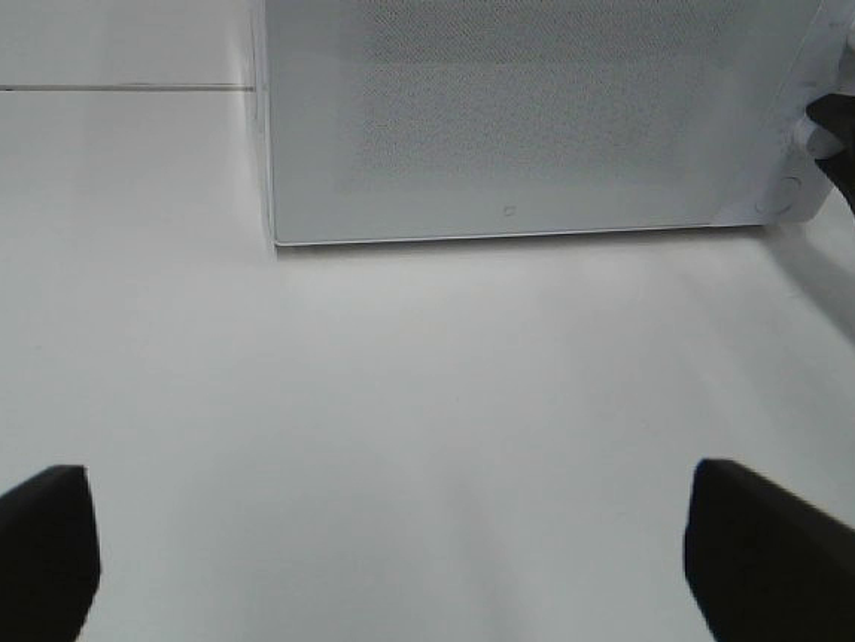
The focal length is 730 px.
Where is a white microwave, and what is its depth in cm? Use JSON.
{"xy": [417, 119], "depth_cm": 44.7}
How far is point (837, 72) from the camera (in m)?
0.48
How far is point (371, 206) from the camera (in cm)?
49.0
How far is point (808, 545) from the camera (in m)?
0.09
